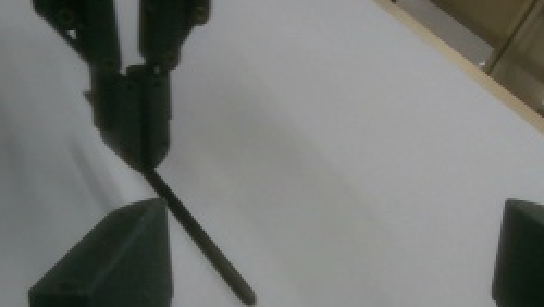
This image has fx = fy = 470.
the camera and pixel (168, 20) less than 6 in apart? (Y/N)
N
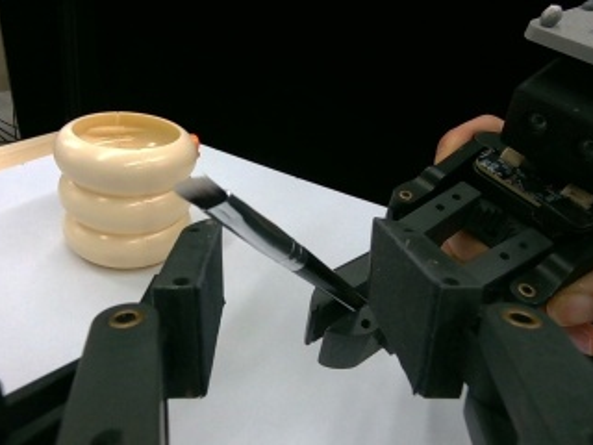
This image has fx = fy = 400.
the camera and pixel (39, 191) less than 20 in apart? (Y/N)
Y
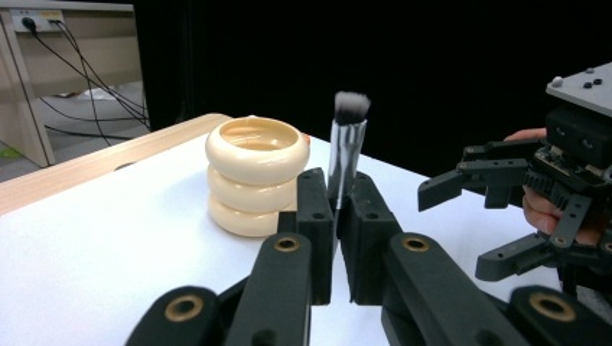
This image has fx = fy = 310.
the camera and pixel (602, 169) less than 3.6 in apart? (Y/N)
N
